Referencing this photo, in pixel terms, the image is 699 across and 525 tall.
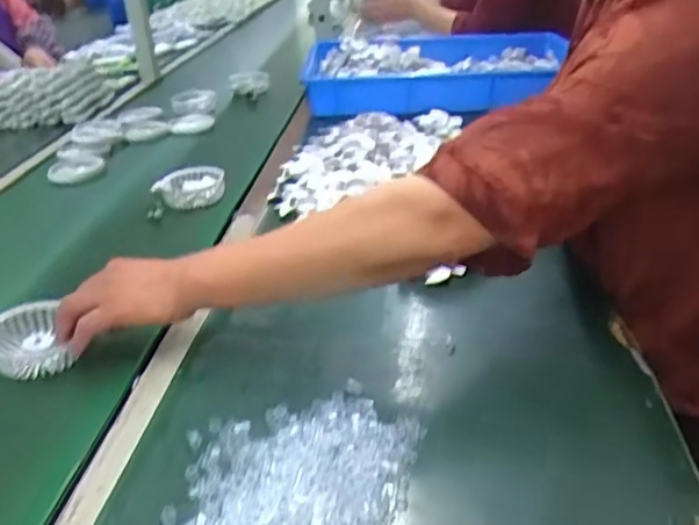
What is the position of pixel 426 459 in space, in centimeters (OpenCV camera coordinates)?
(7.7, 19.7, 65.3)

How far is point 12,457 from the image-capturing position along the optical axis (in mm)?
727

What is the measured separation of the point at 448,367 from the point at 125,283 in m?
0.298

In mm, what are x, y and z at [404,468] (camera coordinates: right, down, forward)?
(40, 150, 473)

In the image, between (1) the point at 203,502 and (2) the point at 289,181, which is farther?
(2) the point at 289,181

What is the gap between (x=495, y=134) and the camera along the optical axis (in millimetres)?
508

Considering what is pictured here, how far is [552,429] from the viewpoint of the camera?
672 millimetres

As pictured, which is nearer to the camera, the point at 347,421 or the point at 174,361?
the point at 347,421

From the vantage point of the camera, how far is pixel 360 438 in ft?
1.608

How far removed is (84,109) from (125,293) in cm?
86.8

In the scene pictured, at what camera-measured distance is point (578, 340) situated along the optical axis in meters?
0.607

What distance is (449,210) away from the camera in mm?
495

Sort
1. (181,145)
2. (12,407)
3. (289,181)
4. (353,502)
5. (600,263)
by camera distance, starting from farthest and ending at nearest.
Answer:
1. (181,145)
2. (289,181)
3. (12,407)
4. (600,263)
5. (353,502)

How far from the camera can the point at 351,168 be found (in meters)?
0.928

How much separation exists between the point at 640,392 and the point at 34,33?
5.597 feet

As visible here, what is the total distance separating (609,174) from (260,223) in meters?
0.469

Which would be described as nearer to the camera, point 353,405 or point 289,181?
point 353,405

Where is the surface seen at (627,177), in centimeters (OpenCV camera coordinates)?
(21.5, -6.6, 50.3)

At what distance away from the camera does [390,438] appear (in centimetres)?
49.0

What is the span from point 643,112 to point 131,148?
89.5 centimetres

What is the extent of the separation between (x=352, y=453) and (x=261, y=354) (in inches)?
6.22

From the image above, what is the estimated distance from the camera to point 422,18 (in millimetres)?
1749

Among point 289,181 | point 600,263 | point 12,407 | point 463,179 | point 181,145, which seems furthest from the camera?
point 181,145
